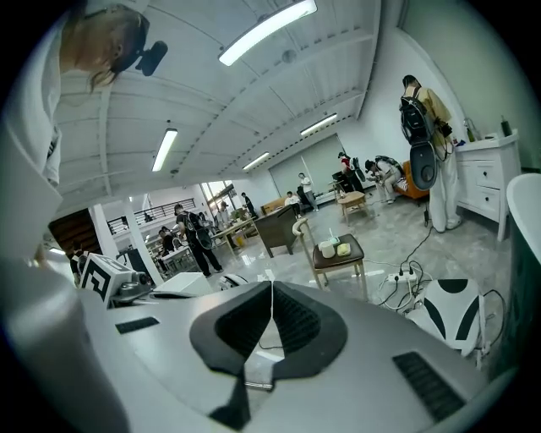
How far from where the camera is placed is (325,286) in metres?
1.093

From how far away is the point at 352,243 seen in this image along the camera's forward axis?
832 millimetres

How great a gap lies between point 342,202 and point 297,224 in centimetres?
156.5

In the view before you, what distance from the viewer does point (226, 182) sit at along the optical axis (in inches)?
173.17

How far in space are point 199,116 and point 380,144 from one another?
15.998 ft

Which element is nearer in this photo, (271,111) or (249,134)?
(271,111)

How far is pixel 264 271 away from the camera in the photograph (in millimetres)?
1918

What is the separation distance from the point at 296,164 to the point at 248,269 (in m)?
4.114

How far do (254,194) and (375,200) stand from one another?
12.977 ft

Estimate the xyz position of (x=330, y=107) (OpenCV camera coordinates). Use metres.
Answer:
(1.594, -2.972, 2.671)

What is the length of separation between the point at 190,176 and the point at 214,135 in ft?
6.973

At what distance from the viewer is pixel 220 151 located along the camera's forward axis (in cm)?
336.2

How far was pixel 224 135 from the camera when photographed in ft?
8.970

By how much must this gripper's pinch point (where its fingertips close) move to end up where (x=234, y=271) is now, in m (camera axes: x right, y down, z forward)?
(-0.723, 0.994, 2.212)

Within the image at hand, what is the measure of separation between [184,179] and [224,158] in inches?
57.66

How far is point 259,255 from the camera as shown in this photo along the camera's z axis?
104.18 inches

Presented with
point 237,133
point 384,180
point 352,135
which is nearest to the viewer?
point 384,180

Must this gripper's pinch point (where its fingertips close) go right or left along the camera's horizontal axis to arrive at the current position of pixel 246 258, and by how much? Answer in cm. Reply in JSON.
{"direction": "left", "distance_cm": 58.4}

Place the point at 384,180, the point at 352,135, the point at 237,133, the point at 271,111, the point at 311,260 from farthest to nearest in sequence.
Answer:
the point at 352,135, the point at 237,133, the point at 271,111, the point at 384,180, the point at 311,260

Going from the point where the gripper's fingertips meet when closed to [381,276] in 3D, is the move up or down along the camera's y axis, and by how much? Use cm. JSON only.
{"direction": "down", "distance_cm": 46.0}

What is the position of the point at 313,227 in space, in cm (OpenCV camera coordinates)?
(97.8, 26.0, 297.1)

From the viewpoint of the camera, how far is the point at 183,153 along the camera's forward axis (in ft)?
8.483

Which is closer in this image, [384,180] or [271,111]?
[384,180]

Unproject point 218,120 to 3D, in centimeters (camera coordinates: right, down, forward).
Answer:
(-104.3, -187.5, 203.1)

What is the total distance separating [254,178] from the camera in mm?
4896

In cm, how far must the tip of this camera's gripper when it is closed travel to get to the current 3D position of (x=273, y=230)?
200.2

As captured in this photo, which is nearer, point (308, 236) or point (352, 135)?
point (308, 236)
